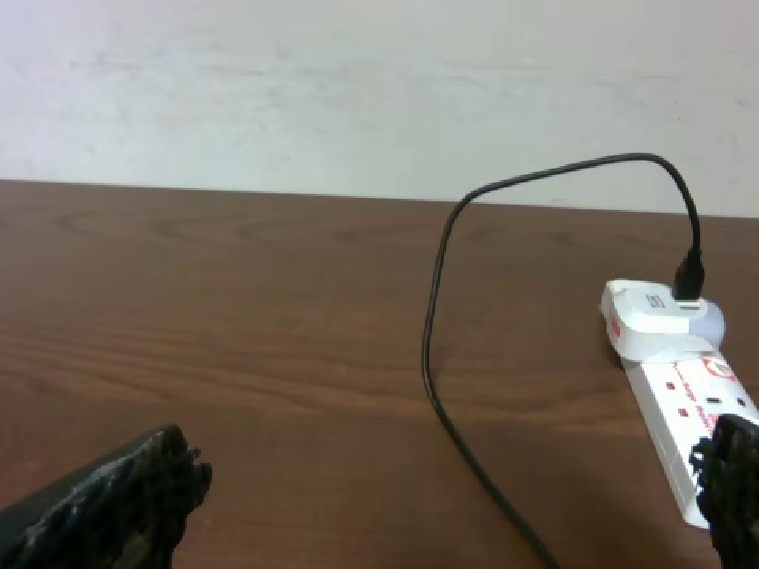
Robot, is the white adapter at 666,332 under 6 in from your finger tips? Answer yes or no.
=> no
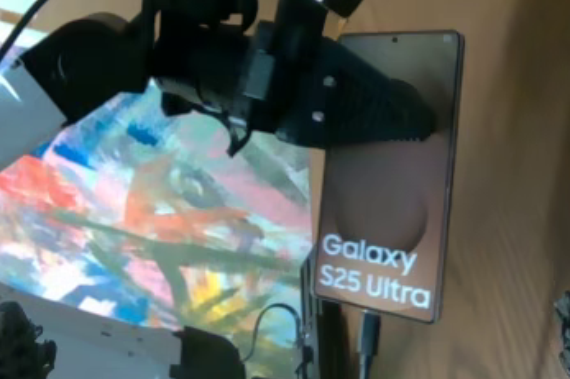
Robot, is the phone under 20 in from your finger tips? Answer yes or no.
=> yes
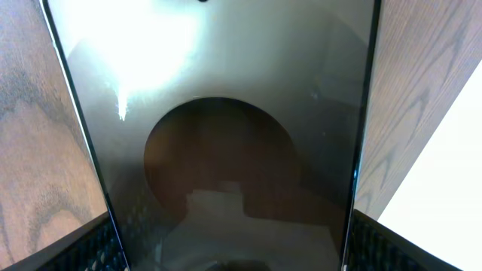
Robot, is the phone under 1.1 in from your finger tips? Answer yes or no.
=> no
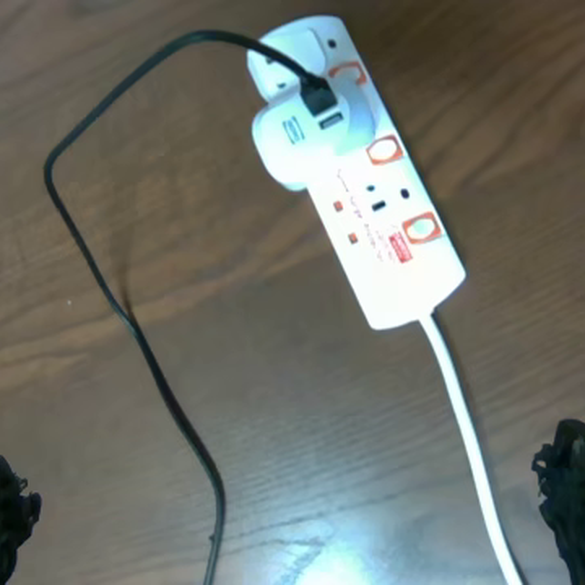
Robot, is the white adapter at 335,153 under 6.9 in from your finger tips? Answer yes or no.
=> no
